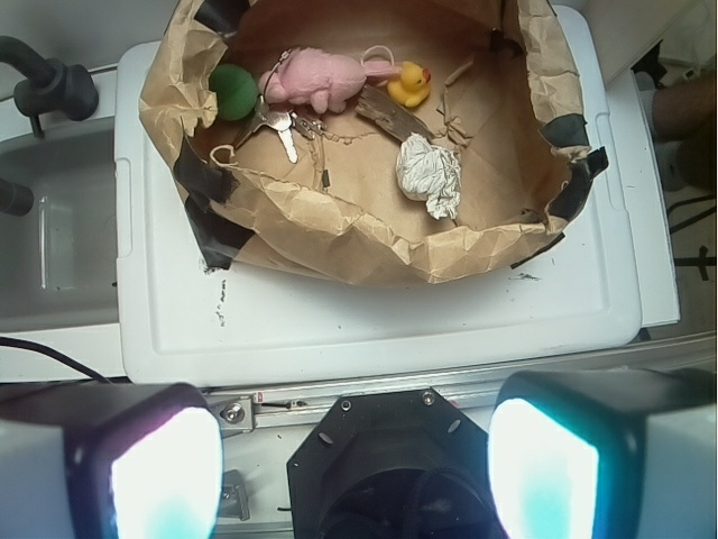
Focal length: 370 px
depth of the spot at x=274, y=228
19.5 cm
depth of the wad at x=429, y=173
25.9 cm
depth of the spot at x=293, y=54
26.2 cm
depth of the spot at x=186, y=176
19.1 cm
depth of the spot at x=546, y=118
19.4 cm
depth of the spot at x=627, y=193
27.5 cm
